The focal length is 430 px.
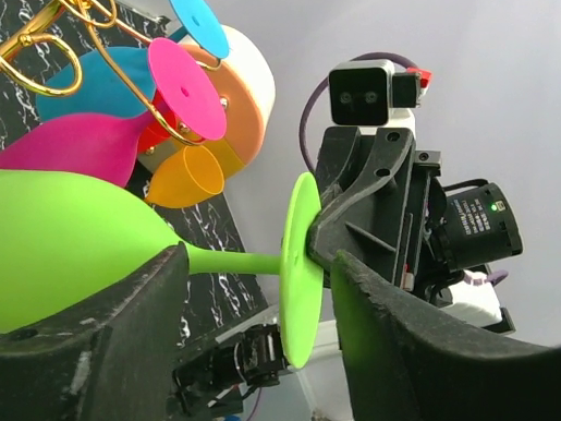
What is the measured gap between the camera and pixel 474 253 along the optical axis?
309mm

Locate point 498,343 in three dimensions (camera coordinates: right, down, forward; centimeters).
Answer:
(3.5, 2.1, 6.9)

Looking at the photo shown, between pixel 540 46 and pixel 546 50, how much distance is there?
0.037ft

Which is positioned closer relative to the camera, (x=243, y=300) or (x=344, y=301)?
(x=344, y=301)

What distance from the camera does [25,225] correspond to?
17.6cm

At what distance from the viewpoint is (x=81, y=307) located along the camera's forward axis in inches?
3.50

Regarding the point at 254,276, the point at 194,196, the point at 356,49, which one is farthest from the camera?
the point at 254,276

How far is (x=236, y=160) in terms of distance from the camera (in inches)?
26.98

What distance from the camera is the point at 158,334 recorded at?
11.1 cm

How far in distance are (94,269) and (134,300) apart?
3.70 inches

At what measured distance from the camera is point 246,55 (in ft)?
2.23

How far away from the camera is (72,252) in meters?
0.17

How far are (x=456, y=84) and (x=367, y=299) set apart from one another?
770 mm

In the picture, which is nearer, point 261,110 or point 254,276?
point 261,110

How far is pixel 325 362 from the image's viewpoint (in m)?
0.93

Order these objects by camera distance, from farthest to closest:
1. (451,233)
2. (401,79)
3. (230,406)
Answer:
(230,406) → (451,233) → (401,79)

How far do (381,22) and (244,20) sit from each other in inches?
12.82

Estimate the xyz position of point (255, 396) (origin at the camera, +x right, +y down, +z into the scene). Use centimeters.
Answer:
(-4.6, 33.5, 77.4)

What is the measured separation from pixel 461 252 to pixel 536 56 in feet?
1.86

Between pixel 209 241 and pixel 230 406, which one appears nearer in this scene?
pixel 230 406

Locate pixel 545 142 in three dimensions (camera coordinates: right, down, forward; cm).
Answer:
(43.5, -11.2, 71.1)

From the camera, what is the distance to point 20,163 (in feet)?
0.96

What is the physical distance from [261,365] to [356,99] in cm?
44.8
